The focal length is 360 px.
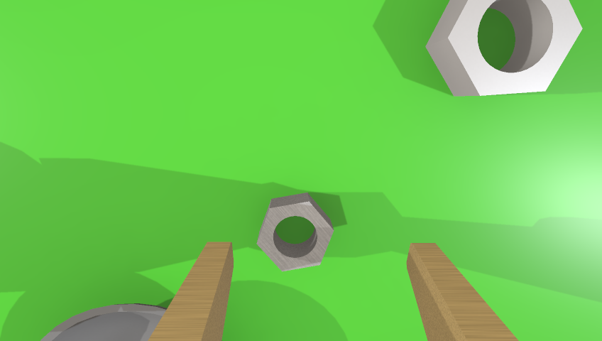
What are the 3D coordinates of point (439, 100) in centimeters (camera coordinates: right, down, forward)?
(5.4, -2.7, 14.3)

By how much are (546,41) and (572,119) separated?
0.138 ft

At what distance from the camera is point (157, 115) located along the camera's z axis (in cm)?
14.1

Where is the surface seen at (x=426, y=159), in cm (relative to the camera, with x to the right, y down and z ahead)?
(5.0, -0.4, 14.7)

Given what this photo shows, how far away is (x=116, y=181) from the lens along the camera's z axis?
0.145m

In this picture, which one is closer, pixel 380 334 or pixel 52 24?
pixel 52 24

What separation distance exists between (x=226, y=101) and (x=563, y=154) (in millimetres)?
137

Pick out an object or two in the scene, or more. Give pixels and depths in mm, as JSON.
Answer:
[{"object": "nut", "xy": [295, 251], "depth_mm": 144}]

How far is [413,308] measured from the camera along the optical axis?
0.160 m

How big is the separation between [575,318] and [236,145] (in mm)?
167

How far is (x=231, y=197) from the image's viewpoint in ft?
0.485

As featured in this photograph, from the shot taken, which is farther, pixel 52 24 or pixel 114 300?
pixel 114 300

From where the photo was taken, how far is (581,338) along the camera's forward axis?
0.165 metres

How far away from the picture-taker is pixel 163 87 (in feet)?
0.455

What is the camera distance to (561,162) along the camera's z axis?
149 millimetres

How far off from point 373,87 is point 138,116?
0.091 meters

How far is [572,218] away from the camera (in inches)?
6.05
